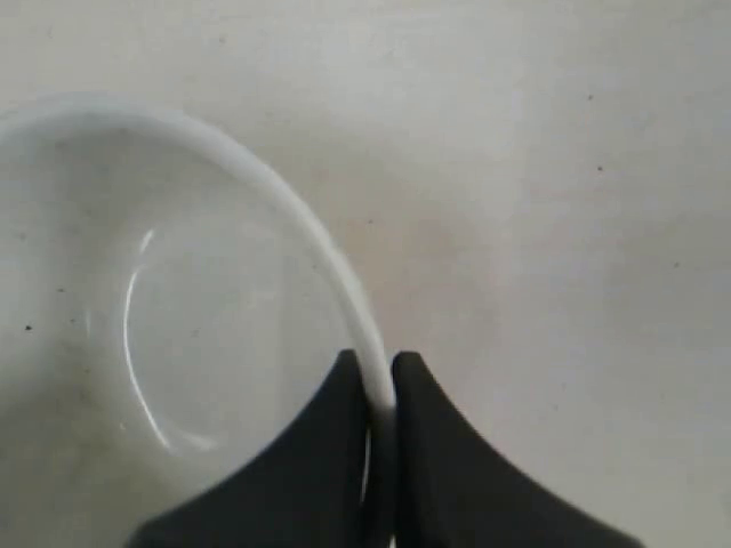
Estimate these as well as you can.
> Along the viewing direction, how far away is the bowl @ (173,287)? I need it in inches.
6.1 inches
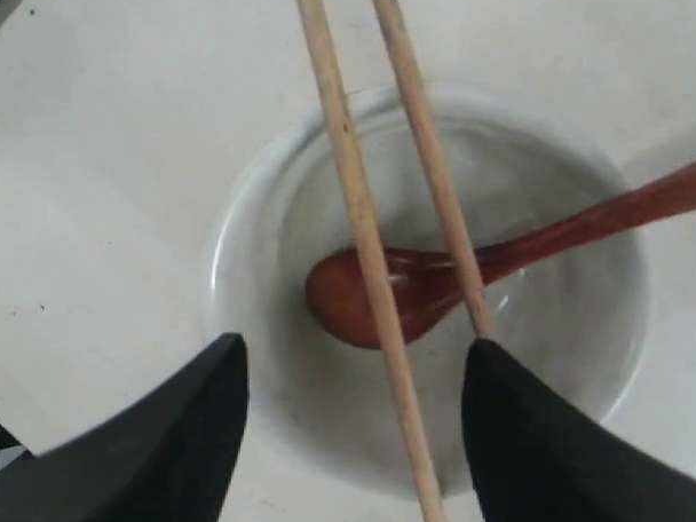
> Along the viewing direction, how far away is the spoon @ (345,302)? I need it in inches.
7.3 inches
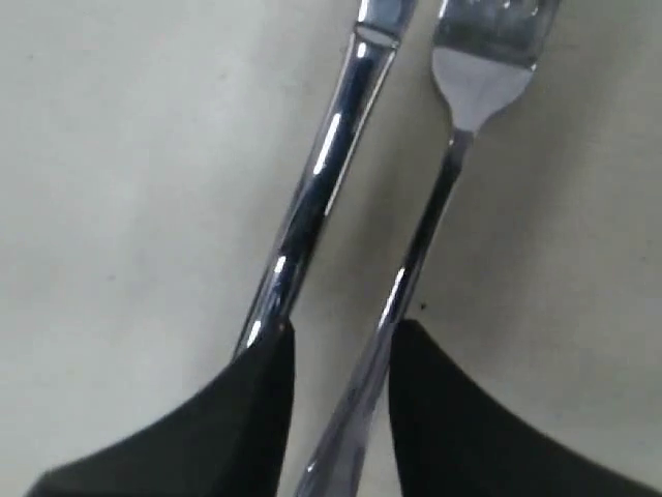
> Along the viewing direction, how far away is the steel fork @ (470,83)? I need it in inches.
5.0 inches
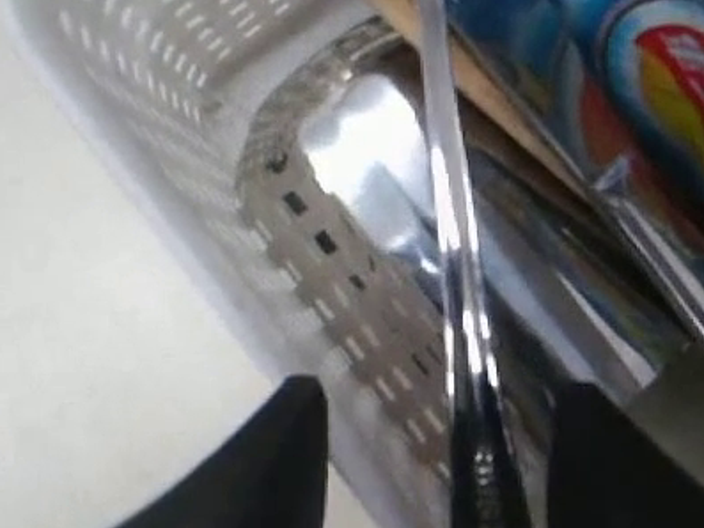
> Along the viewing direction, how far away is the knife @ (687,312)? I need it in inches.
6.0 inches
